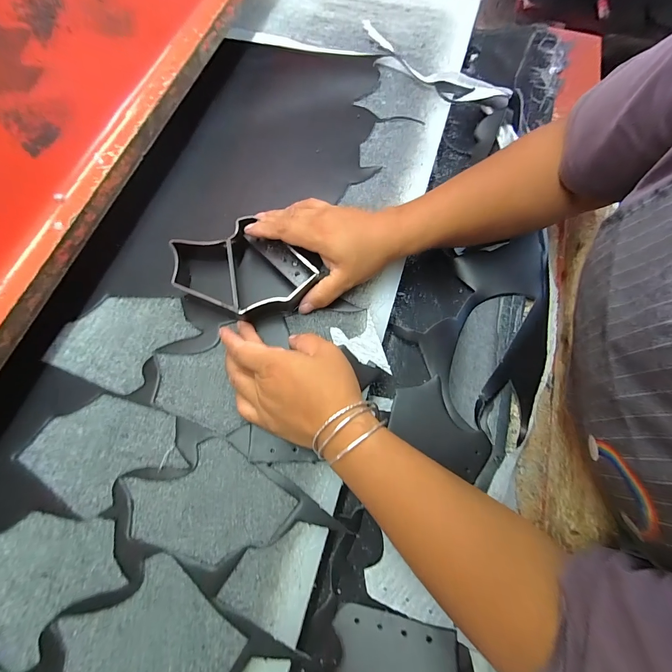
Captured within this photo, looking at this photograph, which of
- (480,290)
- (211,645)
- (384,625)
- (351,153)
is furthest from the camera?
(351,153)

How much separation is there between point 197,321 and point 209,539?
20.3 cm

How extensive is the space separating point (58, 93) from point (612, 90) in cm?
46.3

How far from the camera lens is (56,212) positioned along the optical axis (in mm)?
298

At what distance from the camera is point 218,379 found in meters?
0.32

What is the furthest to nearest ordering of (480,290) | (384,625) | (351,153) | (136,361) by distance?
(351,153), (480,290), (136,361), (384,625)

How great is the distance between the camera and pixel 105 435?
30.2 cm

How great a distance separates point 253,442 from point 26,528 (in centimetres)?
19.7

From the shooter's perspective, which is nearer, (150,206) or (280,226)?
(280,226)

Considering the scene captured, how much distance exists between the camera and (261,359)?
26.9 centimetres

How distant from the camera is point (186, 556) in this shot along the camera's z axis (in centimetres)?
27.2

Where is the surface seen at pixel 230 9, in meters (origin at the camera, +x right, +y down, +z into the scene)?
(-0.137, -0.424, 0.423)

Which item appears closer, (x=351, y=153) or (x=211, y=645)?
(x=211, y=645)

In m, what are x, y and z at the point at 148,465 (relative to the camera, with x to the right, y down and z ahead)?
(-0.169, 0.117, 0.293)

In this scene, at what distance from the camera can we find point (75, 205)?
1.004 ft

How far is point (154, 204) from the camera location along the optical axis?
1.381ft

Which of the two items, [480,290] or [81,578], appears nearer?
[81,578]

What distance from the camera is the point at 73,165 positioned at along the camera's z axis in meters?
0.31

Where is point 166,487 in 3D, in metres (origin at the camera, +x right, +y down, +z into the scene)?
(-0.150, 0.134, 0.289)

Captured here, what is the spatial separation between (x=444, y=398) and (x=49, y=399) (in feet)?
1.28

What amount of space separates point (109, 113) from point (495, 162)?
399 millimetres

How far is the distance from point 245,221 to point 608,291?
0.32m

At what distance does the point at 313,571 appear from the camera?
0.27 m
